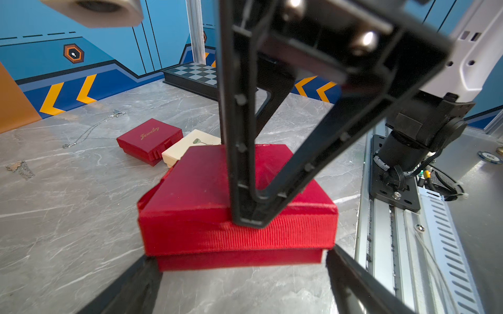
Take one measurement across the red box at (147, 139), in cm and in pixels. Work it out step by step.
Actual size: about 8.5 cm
Opposite edges: (132, 155), (164, 123)
Apparent size = sqrt((164 - 132)^2 + (155 - 123)^2) = 45 px
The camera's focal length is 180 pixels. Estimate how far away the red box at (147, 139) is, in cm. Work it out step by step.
Depth = focal length * actual size / apparent size = 180 * 8.5 / 45 = 34.0 cm
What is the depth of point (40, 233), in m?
0.23
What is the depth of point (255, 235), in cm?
7.7
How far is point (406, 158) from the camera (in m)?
0.31
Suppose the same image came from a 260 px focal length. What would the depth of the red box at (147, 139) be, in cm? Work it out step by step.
Depth = focal length * actual size / apparent size = 260 * 8.5 / 45 = 49.1 cm
